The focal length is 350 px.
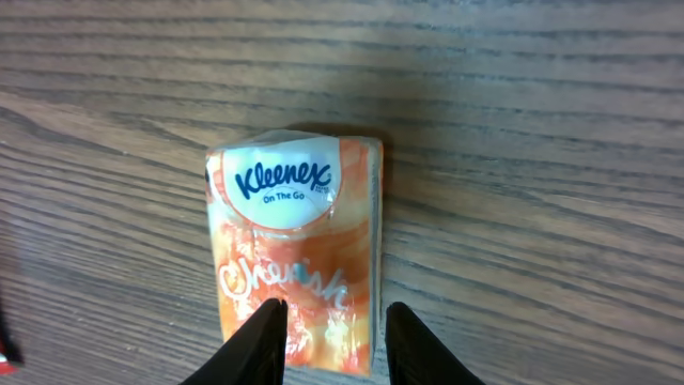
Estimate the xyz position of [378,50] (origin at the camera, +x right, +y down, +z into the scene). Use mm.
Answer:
(13, -46, 113)

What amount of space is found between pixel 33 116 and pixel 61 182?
28 millimetres

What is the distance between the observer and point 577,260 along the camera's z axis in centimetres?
11.7

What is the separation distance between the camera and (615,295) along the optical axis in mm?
117

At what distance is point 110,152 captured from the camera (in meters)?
0.14

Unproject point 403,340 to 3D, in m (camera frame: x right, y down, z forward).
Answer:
(0.013, 0.031, 0.072)

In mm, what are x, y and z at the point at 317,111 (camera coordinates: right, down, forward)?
(-7, -27, 120)

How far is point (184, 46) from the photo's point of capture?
12.3cm

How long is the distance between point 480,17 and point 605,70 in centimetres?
4.1

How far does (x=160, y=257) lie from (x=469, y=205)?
0.12m

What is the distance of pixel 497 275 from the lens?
12.3cm

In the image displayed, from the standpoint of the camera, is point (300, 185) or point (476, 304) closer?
point (300, 185)

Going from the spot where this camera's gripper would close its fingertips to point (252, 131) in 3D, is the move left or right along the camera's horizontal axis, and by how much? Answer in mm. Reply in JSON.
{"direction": "left", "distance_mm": 31}

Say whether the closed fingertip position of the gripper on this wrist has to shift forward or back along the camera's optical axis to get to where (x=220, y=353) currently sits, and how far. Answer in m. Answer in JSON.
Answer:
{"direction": "back", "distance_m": 0.030}

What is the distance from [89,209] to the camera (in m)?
0.15

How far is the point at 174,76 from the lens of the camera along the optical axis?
12.6 centimetres

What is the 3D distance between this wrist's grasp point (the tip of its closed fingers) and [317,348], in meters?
0.02

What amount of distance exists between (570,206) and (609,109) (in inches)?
1.26

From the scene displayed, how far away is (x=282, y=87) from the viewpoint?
121mm

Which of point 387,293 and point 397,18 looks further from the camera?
point 387,293

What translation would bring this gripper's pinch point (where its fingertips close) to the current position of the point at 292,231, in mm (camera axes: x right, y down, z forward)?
(-13, -23, 4)

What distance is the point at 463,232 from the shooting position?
0.398 ft

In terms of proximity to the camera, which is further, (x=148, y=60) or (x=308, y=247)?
(x=148, y=60)

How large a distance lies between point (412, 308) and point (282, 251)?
60 millimetres

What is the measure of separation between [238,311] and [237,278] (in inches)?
0.47
